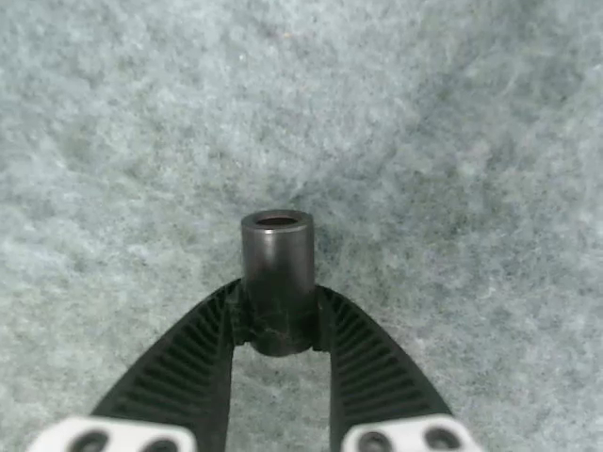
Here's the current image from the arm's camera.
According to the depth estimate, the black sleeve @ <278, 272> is 4 inches from the camera.
